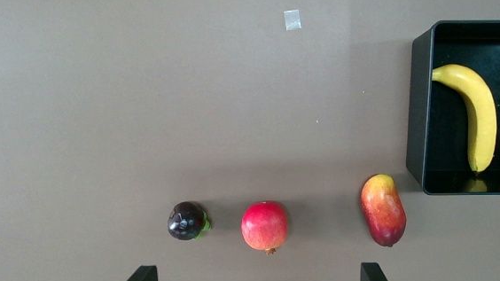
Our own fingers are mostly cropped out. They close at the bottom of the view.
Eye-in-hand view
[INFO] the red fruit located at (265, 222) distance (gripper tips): 380 millimetres
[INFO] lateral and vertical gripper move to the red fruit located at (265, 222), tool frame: left: 18 millimetres / down: 97 millimetres
